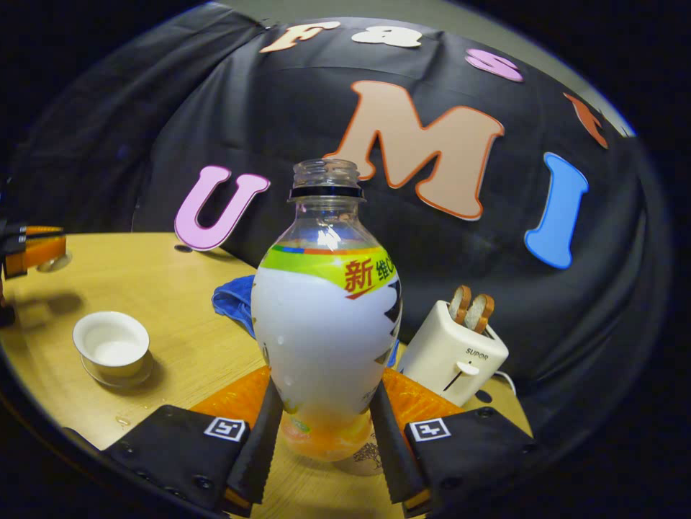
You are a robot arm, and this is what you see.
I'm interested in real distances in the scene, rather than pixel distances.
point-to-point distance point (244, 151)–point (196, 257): 39.8 cm
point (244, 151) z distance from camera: 59.0 cm
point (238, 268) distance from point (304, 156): 39.5 cm
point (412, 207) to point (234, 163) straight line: 56.0 cm
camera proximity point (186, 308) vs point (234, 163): Point (186, 308)
